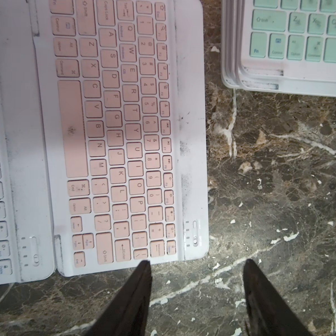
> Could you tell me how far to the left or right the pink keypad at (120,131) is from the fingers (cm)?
7.5 cm to the left
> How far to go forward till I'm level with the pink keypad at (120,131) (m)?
0.119 m
